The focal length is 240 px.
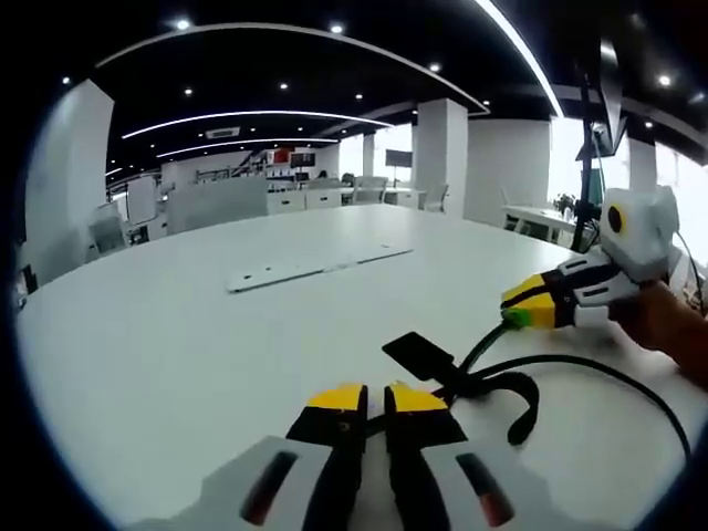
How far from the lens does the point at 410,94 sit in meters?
3.69

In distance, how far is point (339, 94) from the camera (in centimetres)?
379.3

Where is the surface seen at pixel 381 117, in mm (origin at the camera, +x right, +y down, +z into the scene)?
(274, -4221, 5355)

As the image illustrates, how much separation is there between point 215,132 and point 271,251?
6549 millimetres

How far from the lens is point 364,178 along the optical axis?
2.46 m

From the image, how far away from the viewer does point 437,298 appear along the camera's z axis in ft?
0.81

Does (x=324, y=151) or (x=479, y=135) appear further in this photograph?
(x=324, y=151)

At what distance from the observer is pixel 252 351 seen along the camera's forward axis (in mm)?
158

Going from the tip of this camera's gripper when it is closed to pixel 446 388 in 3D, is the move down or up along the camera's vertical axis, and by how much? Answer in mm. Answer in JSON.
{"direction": "down", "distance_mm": 23}

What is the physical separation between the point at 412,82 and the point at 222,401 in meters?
4.73

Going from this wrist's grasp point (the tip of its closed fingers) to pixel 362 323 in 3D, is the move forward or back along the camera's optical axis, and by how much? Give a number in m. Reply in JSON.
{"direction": "forward", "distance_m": 0.077}

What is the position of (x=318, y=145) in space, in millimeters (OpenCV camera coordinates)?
(-1599, -3837, 6172)

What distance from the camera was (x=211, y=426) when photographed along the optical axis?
90mm

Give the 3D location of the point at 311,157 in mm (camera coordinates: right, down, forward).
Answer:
(-1404, -2708, 4900)

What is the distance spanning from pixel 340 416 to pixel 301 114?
6.38 metres

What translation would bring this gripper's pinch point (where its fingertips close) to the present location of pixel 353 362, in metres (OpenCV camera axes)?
(-0.010, 0.013, 0.032)

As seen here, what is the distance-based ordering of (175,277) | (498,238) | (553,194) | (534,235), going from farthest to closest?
(553,194), (534,235), (498,238), (175,277)

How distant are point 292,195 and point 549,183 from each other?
4.49 metres

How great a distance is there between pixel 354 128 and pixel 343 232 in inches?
274.44

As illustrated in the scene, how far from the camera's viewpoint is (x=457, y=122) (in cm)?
362.0

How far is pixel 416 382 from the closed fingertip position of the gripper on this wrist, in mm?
41

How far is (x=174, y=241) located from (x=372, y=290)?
644 millimetres

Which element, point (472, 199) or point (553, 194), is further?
point (472, 199)

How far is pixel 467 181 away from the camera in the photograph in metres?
4.89

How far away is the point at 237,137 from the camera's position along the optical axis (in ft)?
16.76

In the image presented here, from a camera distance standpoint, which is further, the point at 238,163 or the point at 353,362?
the point at 238,163

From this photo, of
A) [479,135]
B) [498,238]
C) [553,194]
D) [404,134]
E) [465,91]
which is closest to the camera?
[498,238]
